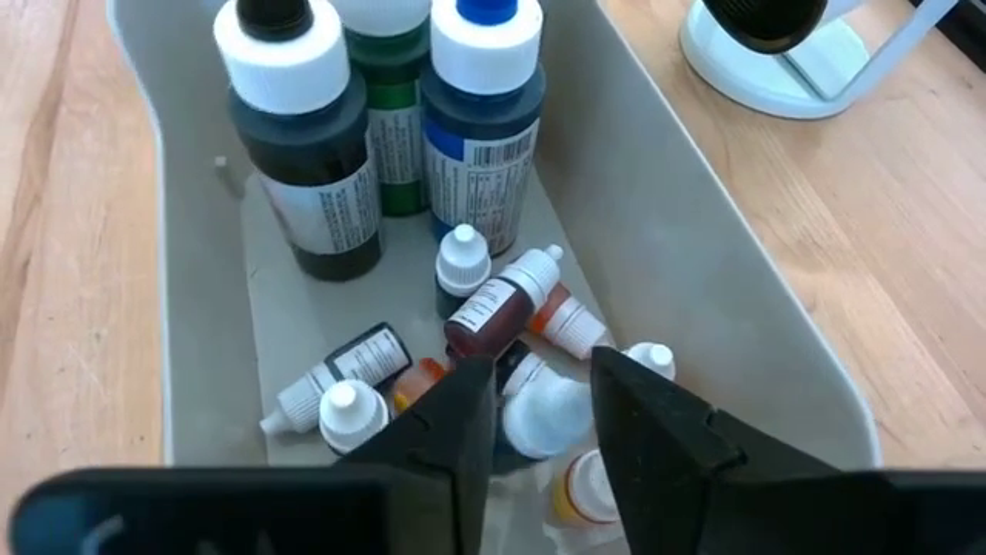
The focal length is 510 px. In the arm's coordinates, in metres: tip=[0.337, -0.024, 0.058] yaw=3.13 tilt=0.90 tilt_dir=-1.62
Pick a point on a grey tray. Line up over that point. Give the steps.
Grey tray: at (757, 293)
Where the gripper would land: (535, 396)
Gap right in the image ≈ 0.050 m
Gap up in the image ≈ 0.019 m
Image right, in the arm's axes = (cos(yaw), sin(yaw)) = (cos(3.13), sin(3.13)) = (-1.000, 0.012)
Image up, in the arm's axes = (-sin(yaw), cos(yaw)) = (-0.012, -1.000)
Move = gap right × image right + gap up × image up = 0.050 × (-1.000, 0.012) + 0.019 × (-0.012, -1.000) = (-0.050, -0.018) m
Target = tip + move = (0.337, -0.024) + (-0.050, -0.018) = (0.287, -0.042) m
Length of the move = √((-0.050)² + (-0.018)²) = 0.053 m
Lined up before the move (within 0.02 m)? 0.053 ≥ 0.02, so no
